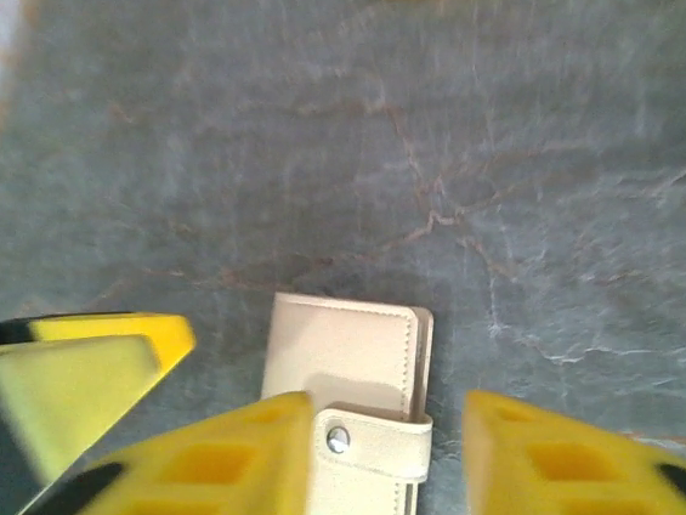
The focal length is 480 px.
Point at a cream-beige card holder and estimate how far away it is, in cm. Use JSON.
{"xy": [357, 355], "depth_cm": 18.7}
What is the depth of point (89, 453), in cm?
29.1
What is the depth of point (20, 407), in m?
0.12
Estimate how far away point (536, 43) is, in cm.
19.8
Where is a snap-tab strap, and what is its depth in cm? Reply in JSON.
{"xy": [390, 448], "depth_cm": 17.5}
